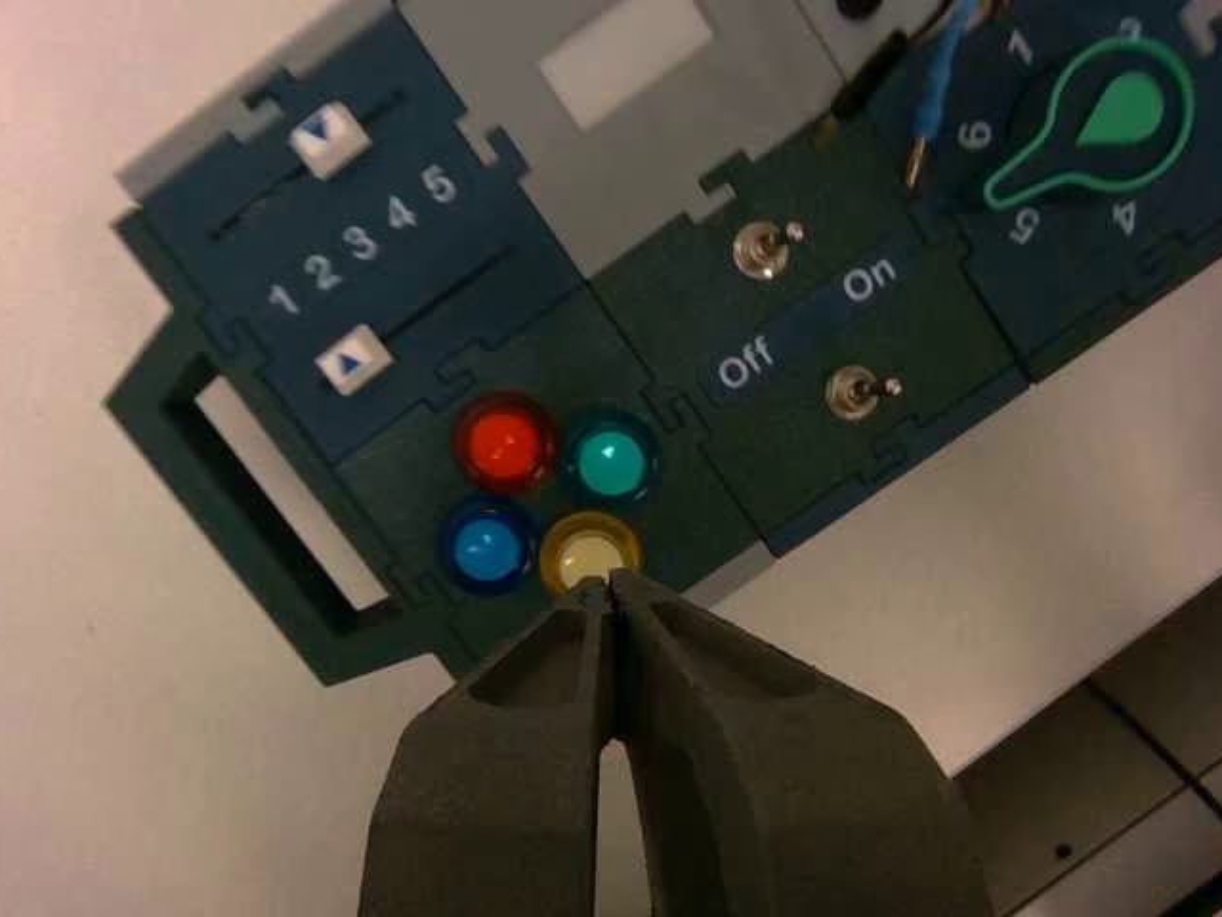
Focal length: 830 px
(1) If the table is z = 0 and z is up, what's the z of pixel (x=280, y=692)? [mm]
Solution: Its height is 0 mm.
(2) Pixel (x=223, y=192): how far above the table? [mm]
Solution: It's 87 mm up.
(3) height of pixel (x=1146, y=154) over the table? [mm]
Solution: It's 105 mm up.
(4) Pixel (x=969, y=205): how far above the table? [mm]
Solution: It's 85 mm up.
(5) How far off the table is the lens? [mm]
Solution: It's 346 mm up.
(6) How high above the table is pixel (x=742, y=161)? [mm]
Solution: It's 85 mm up.
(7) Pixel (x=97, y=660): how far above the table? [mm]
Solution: Its height is 0 mm.
